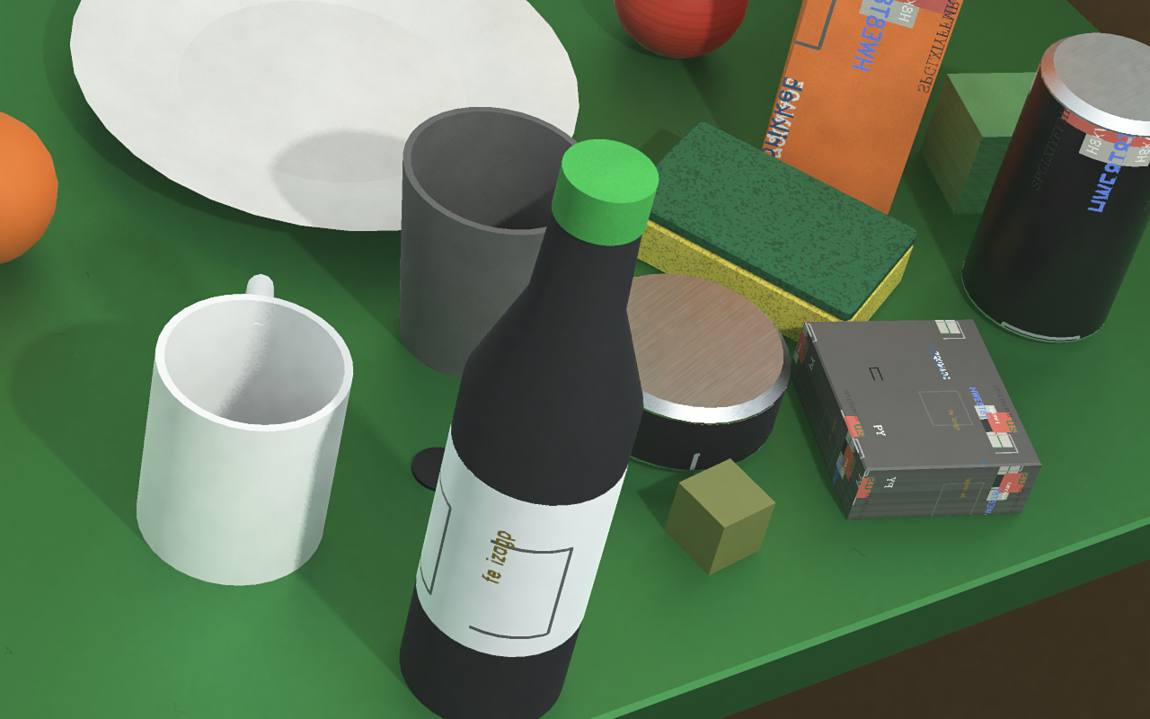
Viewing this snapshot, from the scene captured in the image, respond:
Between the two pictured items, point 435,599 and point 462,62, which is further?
point 462,62

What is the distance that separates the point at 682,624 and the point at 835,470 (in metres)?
0.11

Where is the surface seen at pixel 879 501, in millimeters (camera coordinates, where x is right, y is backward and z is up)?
(118, -1075, -55)

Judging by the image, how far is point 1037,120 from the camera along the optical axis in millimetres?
1123

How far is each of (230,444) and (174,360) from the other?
5.5cm

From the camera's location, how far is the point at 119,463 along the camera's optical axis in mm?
1027

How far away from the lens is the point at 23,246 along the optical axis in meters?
1.07

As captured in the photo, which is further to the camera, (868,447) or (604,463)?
(868,447)

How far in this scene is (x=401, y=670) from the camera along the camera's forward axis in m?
0.98

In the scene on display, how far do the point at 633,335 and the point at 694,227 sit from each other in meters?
0.08

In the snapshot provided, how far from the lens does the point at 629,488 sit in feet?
3.51

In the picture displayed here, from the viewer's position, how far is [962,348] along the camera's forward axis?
1.12 meters

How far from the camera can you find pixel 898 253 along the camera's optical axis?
1161mm

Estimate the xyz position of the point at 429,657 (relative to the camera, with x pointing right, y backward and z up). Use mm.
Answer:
(-50, -955, -103)

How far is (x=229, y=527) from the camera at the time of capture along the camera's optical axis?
973 millimetres

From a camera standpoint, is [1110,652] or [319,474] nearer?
[319,474]

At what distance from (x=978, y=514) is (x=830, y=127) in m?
0.20
